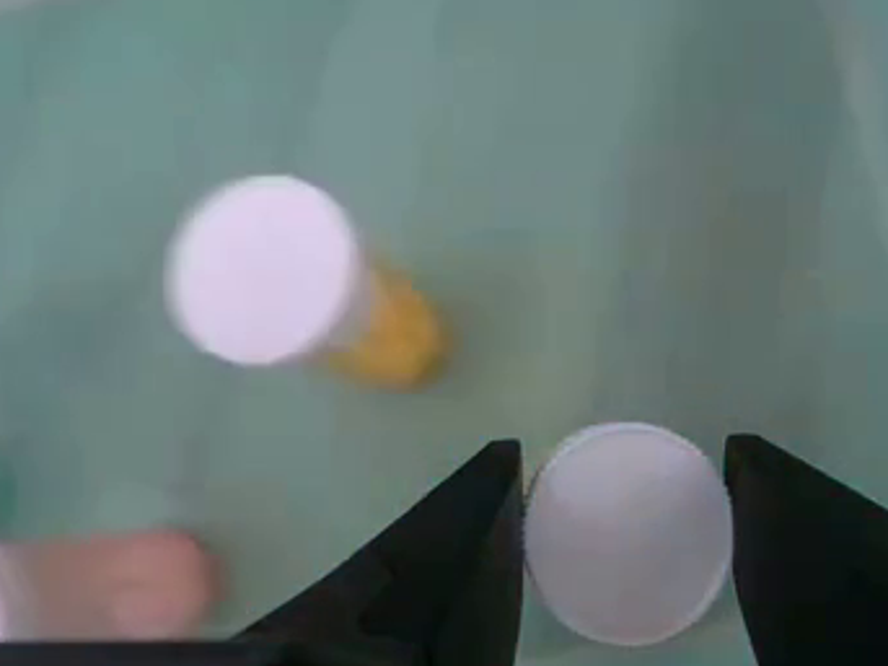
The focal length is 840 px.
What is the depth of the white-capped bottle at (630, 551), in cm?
9.8
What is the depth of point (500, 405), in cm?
16.8
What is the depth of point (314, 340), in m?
0.109
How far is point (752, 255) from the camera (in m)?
0.167
